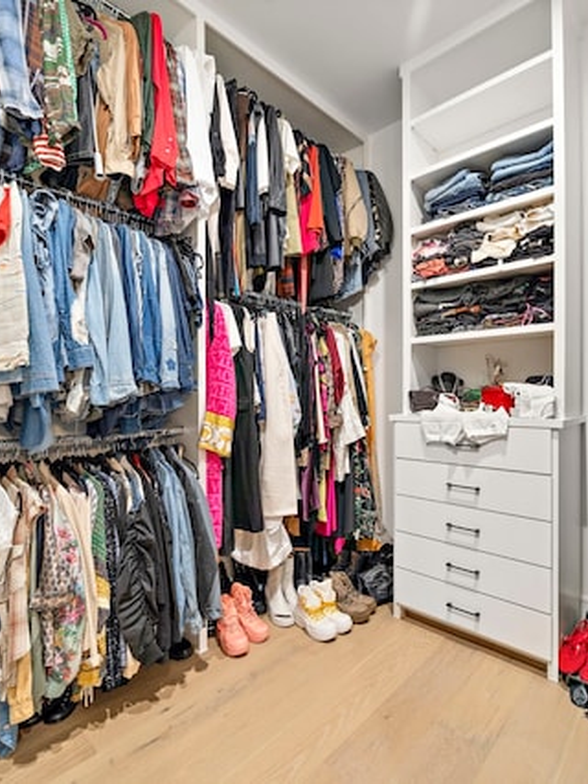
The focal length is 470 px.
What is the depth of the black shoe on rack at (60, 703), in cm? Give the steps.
Edge pixels: (41, 720), (74, 701)
Real size across the view ~ 12.5 cm
Apparent size = sqrt((74 - 41)**2 + (720 - 701)**2) = 38 px
Depth = focal length * real size / apparent size = 470 * 12.5 / 38 = 154.6 cm
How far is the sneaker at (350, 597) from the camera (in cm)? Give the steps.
Edge pixels: (329, 576), (371, 617)
Real size across the view ~ 27.5 cm
Apparent size = sqrt((371 - 329)**2 + (617 - 576)**2) = 59 px
Depth = focal length * real size / apparent size = 470 * 27.5 / 59 = 219.1 cm
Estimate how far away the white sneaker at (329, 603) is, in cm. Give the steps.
Edge pixels: (317, 580), (346, 633)
Real size across the view ~ 27.4 cm
Apparent size = sqrt((346 - 317)**2 + (633 - 580)**2) = 60 px
Depth = focal length * real size / apparent size = 470 * 27.4 / 60 = 214.6 cm
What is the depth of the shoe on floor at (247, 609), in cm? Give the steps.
Edge pixels: (234, 582), (263, 642)
Real size across the view ~ 29.0 cm
Apparent size = sqrt((263 - 234)**2 + (642 - 582)**2) = 67 px
Depth = focal length * real size / apparent size = 470 * 29.0 / 67 = 203.4 cm
